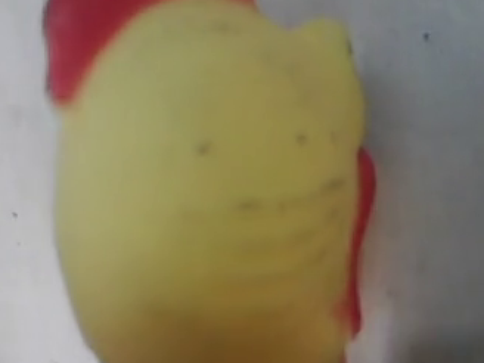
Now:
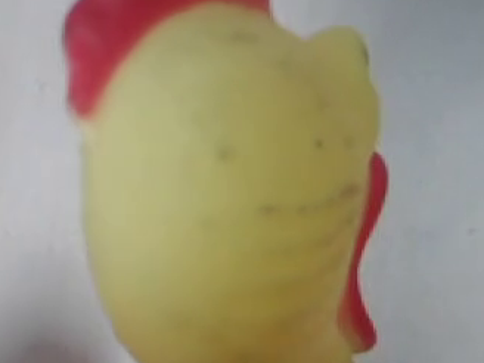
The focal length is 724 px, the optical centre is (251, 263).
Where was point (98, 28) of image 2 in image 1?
moved
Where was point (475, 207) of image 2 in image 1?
out of view
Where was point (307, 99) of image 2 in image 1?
moved
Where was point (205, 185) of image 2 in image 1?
moved
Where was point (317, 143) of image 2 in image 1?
moved
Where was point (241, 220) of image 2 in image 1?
moved
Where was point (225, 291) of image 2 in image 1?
moved
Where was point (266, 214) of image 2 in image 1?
moved
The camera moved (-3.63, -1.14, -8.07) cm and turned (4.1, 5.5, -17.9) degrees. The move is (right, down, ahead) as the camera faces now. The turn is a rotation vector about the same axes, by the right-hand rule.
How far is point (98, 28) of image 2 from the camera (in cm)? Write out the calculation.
Match in image 1: it moved, so can't triangulate
Depth ≈ 8.7 cm
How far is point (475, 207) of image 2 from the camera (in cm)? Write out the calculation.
Match in image 1: out of view, so can't triangulate
Depth ≈ 20.7 cm
